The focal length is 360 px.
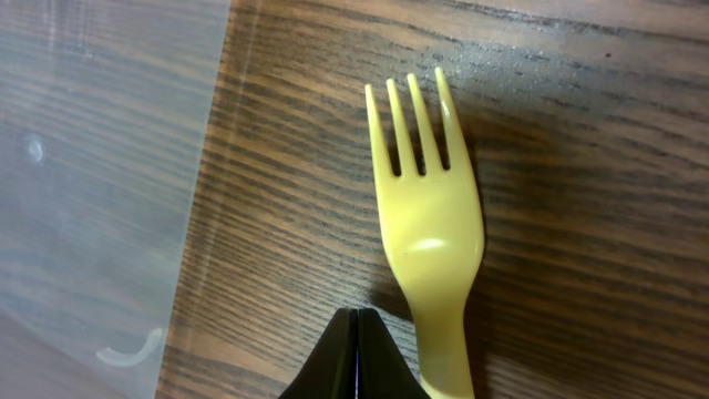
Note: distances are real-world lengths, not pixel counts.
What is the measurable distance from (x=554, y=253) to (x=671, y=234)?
0.91 inches

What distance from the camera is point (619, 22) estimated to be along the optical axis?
0.074 metres

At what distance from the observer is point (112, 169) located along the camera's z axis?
13.4cm

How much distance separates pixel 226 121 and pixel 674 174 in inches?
4.54

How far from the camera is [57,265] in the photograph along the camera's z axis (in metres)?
0.157

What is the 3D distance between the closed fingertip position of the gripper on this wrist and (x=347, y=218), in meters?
0.030

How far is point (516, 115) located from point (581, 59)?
17mm

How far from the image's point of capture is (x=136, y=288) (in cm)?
14.1

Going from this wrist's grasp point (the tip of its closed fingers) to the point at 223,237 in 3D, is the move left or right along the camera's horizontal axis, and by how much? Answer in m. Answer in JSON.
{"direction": "left", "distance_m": 0.043}

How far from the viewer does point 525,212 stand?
0.087 meters

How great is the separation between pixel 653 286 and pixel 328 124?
0.287 feet

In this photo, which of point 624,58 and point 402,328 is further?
point 402,328

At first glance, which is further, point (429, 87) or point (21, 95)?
point (21, 95)

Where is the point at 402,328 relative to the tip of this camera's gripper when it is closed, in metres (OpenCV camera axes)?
(0.015, 0.003, 0.010)

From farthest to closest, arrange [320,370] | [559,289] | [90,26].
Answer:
[90,26]
[559,289]
[320,370]

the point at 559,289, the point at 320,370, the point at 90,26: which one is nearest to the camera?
the point at 320,370

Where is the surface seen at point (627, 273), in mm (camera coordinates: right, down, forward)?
(64, 17, 82)

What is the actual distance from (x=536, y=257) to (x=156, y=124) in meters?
0.124

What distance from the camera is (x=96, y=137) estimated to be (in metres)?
0.134

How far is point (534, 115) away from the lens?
8.3 centimetres

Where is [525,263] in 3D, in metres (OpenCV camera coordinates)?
(0.043, 0.016, 0.089)

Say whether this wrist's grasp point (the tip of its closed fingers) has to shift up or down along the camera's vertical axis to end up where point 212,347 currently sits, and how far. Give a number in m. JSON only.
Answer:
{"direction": "down", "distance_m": 0.021}

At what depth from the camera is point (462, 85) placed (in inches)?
3.42

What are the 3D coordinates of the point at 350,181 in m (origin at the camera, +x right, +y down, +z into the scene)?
(0.000, -0.005, 0.102)

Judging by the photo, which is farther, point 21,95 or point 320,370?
point 21,95

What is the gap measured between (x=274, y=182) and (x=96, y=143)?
78 millimetres

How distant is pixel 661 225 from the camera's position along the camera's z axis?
78mm
